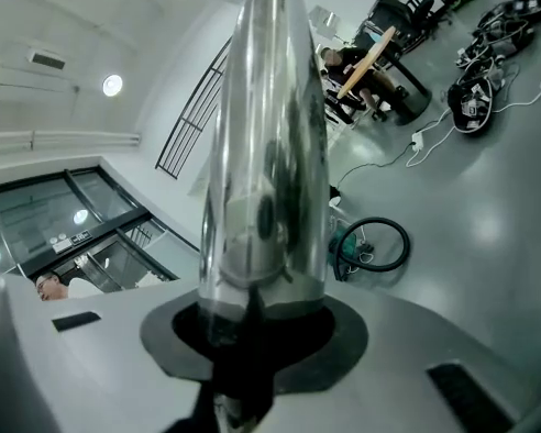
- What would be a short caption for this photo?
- Tilted wrist-camera view of a workspace
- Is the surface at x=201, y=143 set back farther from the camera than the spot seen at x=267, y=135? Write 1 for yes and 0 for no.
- 1
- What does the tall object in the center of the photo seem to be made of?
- It seems to be made of shiny, polished metal.
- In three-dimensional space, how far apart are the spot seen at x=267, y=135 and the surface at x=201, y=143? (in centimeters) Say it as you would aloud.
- four hundred thirty-five centimetres
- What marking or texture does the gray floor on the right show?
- It is smooth and slightly glossy, with soft patches of reflected light.
